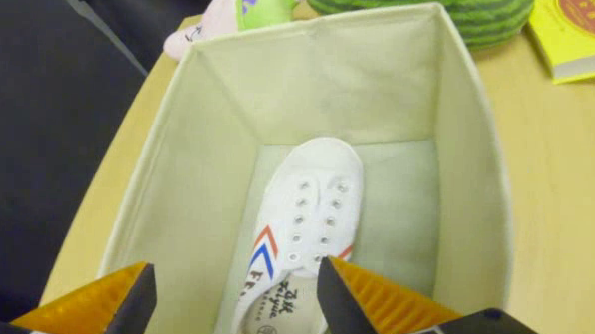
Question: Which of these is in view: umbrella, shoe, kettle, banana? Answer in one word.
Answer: Shoe

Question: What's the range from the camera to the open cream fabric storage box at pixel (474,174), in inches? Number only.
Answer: 6.6

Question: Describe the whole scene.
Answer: A pale fabric bin sits on a light wood-coloured table with a white lace-up style shoe inside it, marked with red and blue stripes. Behind the bin are a green striped object like a watermelon, a yellow item and something pink and green. The gripper's black and orange fingers reach in from the bottom of the view.

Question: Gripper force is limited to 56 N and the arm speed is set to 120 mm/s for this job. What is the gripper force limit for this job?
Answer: The gripper force limit is 56 N.

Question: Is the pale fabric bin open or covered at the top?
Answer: Open at the top

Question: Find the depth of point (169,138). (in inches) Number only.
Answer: 7.9

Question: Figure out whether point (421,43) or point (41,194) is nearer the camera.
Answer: point (421,43)

